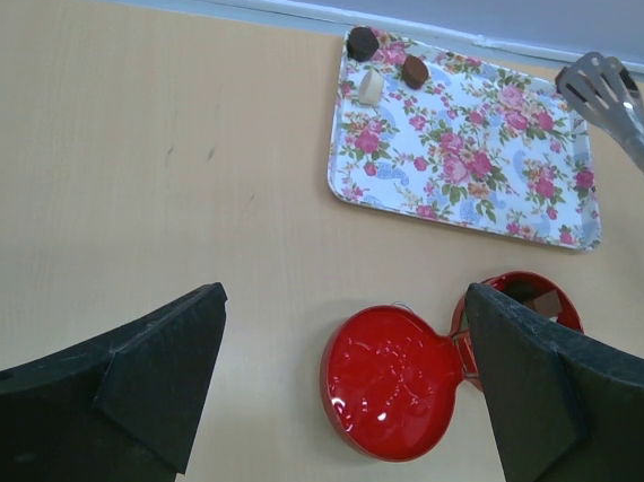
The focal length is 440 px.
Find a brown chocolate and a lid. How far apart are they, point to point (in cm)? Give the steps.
Brown chocolate: at (416, 72), depth ≈ 46.2 cm
Lid: at (393, 373), depth ≈ 33.7 cm
Gap across the image ≈ 28.0 cm
Depth gap = 46.2 − 33.7 = 12.5 cm
Total distance = √(gap across the image² + depth gap²) = √(28.0² + 12.5²) = 30.7 cm
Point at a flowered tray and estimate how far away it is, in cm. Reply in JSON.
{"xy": [484, 149], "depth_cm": 46.8}
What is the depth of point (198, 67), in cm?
40.9
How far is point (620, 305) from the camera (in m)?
0.451
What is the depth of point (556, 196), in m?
0.476
